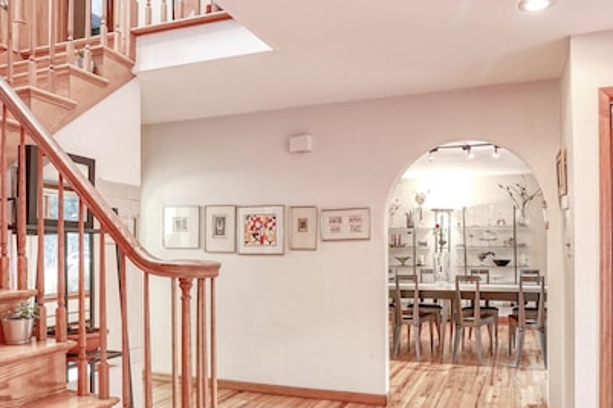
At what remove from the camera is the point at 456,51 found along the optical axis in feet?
9.74

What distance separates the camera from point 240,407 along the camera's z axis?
12.5 feet

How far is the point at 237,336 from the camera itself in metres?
4.37

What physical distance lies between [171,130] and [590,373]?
4071 millimetres

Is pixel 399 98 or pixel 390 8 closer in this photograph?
pixel 390 8

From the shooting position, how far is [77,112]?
3056 mm

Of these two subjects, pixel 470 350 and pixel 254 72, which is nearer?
pixel 254 72

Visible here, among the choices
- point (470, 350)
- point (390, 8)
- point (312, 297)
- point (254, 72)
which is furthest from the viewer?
point (470, 350)

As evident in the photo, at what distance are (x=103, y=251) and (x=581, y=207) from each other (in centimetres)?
237

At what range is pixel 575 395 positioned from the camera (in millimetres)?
2472

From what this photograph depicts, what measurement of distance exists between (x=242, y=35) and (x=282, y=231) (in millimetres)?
1681

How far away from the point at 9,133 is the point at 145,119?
2.24 metres

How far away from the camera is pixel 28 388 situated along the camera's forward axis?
189 centimetres

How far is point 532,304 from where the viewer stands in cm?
527

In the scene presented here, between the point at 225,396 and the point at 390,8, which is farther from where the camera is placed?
the point at 225,396

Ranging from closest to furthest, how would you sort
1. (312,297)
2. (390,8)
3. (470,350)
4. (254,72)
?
1. (390,8)
2. (254,72)
3. (312,297)
4. (470,350)

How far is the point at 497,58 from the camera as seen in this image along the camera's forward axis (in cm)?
306

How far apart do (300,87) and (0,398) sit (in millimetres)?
2732

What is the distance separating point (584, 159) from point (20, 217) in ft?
9.00

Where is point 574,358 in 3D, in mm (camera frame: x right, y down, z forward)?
(1525, 877, 2555)

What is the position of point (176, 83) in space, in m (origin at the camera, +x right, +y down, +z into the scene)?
(-0.91, -0.85, 3.72)

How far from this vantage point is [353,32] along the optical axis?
278cm

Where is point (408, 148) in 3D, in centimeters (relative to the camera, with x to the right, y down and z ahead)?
(82, -43, 384)
